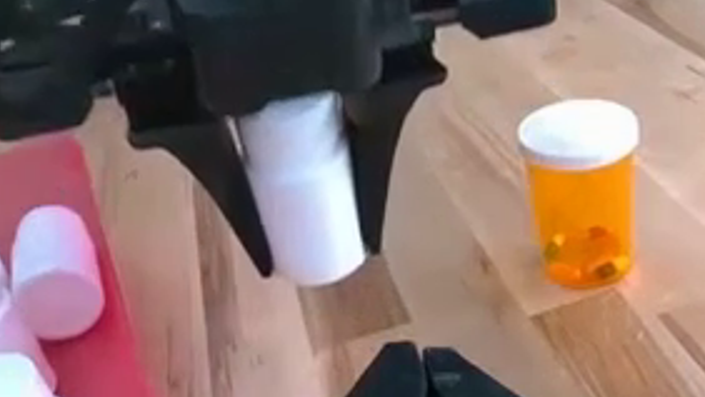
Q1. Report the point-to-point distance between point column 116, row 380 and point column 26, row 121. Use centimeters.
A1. 14.4 cm

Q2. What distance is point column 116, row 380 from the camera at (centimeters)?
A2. 34.4 cm

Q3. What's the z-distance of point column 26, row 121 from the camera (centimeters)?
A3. 24.3 cm

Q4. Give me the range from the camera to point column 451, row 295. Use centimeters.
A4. 34.6 cm

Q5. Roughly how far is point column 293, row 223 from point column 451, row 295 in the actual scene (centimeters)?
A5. 9.5 cm

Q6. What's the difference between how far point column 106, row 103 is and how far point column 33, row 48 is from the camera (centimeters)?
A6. 40.2 cm

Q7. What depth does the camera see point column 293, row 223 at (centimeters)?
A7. 28.3 cm

